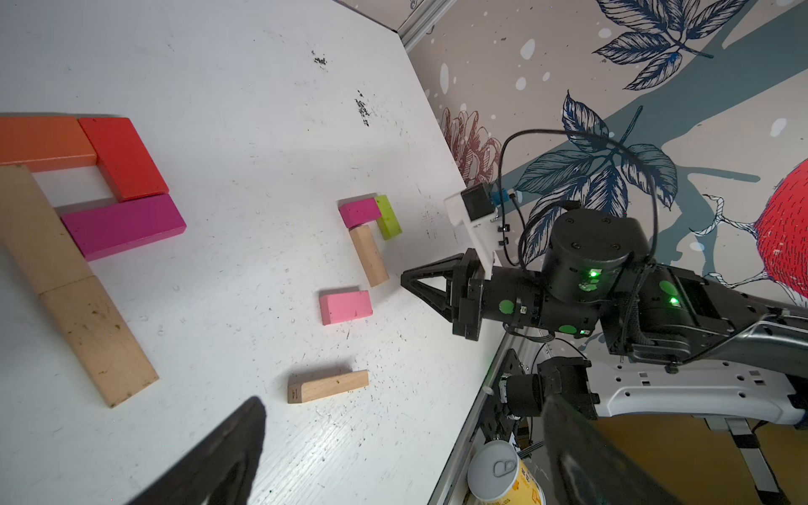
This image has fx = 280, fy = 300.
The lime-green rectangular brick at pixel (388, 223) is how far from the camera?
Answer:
Roughly 0.418 m.
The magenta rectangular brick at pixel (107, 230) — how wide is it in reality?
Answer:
I'd put it at 0.031 m.
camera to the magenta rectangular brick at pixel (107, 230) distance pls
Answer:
The camera is 0.192 m from the magenta rectangular brick at pixel (107, 230).
